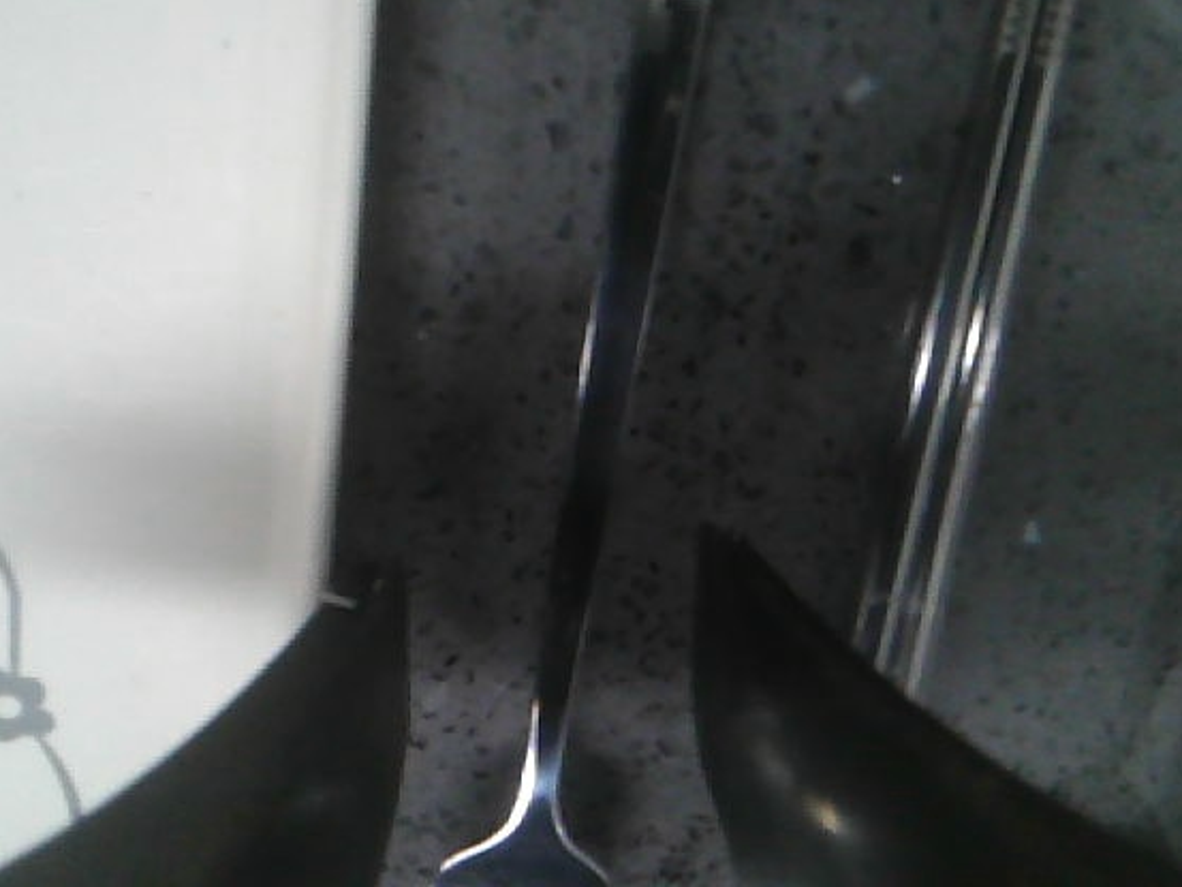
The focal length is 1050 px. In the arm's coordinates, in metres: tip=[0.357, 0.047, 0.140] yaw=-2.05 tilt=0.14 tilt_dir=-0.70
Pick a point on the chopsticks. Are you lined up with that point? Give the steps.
Chopsticks: pixel (984, 287)
Where the gripper would land: (557, 546)
Error right in the picture ≈ 0.056 m
Error up in the picture ≈ 0.033 m
Picture right, in the arm's axes = (cos(yaw), sin(yaw)) = (cos(-2.05), sin(-2.05)) = (-0.461, -0.887)
Picture up, in the arm's axes = (-sin(yaw), cos(yaw)) = (0.887, -0.461)
Move = error right × picture right + error up × picture up = 0.056 × (-0.461, -0.887) + 0.033 × (0.887, -0.461) = (0.003, -0.065) m
Target = tip + move = (0.357, 0.047) + (0.003, -0.065) = (0.360, -0.018) m
Length of the move = √(0.003² + (-0.065)²) = 0.065 m
Lined up (within 0.02 m)? 0.065 ≥ 0.02, so no
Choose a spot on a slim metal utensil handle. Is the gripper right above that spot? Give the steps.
Slim metal utensil handle: pixel (620, 310)
Where the gripper would land: (557, 546)
Error right in the picture ≈ 0.009 m
Error up in the picture ≈ 0.032 m
Picture right, in the arm's axes = (cos(yaw), sin(yaw)) = (cos(-2.05), sin(-2.05)) = (-0.461, -0.887)
Picture up, in the arm's axes = (-sin(yaw), cos(yaw)) = (0.887, -0.461)
Move = error right × picture right + error up × picture up = 0.009 × (-0.461, -0.887) + 0.032 × (0.887, -0.461) = (0.024, -0.023) m
Target = tip + move = (0.357, 0.047) + (0.024, -0.023) = (0.381, 0.024) m
Length of the move = √(0.024² + (-0.023)²) = 0.033 m
Lined up (within 0.02 m)? 0.033 ≥ 0.02, so no
